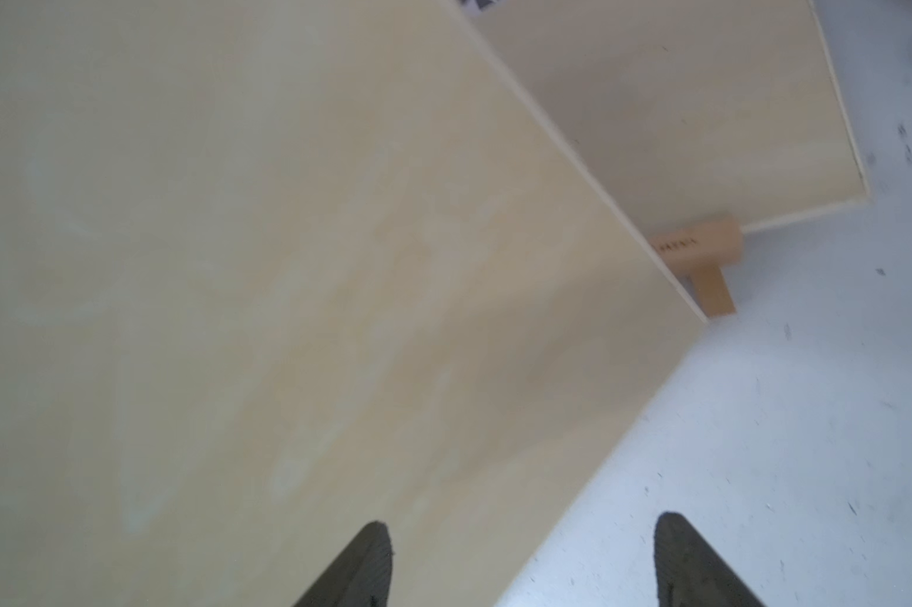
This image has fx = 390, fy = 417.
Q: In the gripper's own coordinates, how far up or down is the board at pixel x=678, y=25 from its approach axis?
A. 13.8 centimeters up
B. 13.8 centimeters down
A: A.
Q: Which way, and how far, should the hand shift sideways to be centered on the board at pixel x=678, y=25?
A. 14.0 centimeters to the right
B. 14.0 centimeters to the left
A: A.
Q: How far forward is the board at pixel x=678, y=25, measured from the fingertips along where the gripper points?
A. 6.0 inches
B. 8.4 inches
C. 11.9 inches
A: C.
